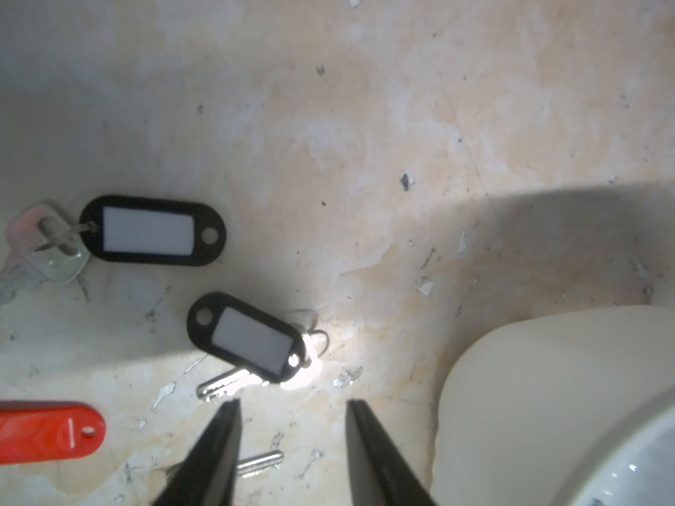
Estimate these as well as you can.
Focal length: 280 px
Operator: Where along the depth axis is pixel (43, 138), counting from the camera? (in centimeters)
Robot: The camera is 8.2 cm from pixel (43, 138).
Operator: How far is pixel (161, 359) from where the picture was taken? (in centimeters)
Robot: Its depth is about 10.7 cm.
Operator: Need depth of pixel (281, 449) from the camera. (in centimeters)
Robot: 13.1 cm from the camera.
